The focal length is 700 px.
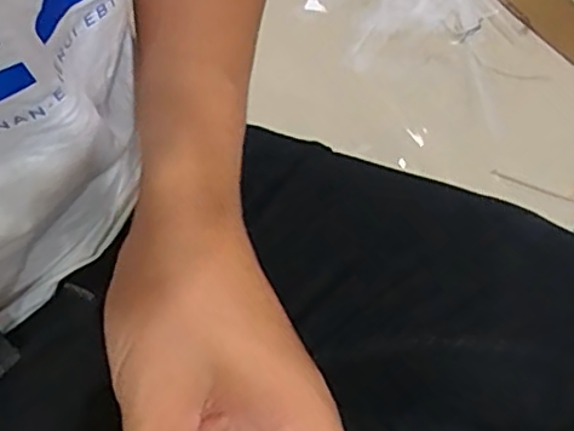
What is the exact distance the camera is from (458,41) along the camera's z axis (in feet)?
2.258

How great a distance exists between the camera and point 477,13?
2.317 feet

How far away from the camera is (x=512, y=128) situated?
2.146 feet

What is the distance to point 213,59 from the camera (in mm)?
306

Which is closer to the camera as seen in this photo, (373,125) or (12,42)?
(12,42)

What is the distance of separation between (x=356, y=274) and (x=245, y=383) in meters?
0.232

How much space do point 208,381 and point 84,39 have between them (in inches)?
6.46

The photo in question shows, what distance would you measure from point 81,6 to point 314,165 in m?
0.235

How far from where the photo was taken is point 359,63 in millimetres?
691

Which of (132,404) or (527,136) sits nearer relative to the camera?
(132,404)

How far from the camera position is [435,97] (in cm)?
66.9

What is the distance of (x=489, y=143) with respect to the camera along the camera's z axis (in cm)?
65.1

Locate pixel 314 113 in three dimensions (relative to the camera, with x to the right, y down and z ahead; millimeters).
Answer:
(27, -102, 689)

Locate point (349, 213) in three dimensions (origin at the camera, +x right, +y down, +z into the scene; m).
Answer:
(0.042, -0.002, 0.476)

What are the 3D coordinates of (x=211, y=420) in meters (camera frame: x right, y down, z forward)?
(-0.026, 0.069, 0.241)

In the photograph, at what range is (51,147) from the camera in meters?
0.304

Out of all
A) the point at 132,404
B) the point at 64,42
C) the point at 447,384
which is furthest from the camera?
the point at 447,384

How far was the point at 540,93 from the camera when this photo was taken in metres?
0.669

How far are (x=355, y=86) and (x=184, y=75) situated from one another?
412 millimetres

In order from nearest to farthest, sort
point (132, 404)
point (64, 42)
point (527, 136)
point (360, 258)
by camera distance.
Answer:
point (132, 404) < point (64, 42) < point (360, 258) < point (527, 136)

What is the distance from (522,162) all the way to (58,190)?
1.489ft

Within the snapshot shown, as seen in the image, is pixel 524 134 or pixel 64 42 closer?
pixel 64 42

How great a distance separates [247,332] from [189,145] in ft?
0.257
